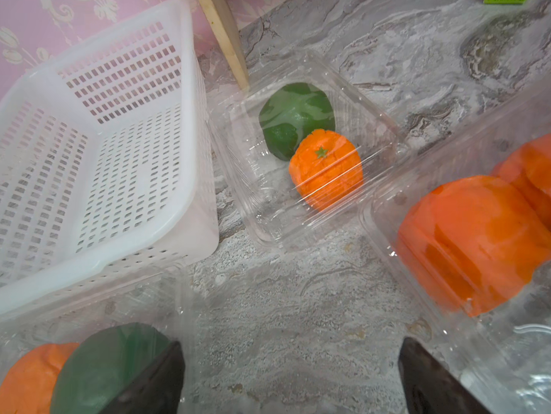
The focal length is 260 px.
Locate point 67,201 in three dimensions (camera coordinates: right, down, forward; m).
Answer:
(-0.281, -0.008, 0.373)

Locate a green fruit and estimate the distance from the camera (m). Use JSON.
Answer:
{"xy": [295, 116], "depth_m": 0.231}

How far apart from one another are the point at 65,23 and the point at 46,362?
0.442 metres

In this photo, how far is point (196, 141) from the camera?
0.608 feet

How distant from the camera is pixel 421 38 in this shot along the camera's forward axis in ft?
1.024

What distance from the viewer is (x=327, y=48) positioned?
36.6 cm

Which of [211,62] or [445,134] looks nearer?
[445,134]

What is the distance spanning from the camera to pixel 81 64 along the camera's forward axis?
390 mm

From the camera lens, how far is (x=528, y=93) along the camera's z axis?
0.750 feet

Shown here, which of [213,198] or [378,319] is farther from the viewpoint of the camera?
[213,198]

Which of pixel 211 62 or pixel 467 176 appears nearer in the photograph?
pixel 467 176

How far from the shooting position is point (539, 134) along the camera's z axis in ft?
0.679

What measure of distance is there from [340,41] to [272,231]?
287mm

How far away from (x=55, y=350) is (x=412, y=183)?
0.304 m

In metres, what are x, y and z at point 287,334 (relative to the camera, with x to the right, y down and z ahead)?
(0.010, 0.092, 0.202)

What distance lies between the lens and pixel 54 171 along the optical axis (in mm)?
380

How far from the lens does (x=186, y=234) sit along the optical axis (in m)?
0.210

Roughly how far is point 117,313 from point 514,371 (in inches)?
12.57
